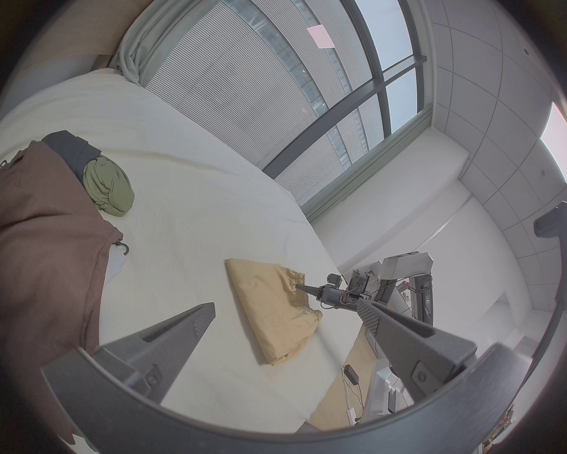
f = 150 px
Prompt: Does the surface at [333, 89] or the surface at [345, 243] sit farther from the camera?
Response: The surface at [345, 243]

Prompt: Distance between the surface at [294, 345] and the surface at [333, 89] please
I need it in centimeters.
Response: 182.7 cm

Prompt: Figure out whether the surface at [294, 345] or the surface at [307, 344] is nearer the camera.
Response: The surface at [294, 345]

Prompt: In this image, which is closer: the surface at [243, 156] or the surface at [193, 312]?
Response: The surface at [193, 312]

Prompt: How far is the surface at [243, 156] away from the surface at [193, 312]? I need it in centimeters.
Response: 148.7 cm

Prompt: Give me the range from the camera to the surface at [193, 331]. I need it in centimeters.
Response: 6.5 cm

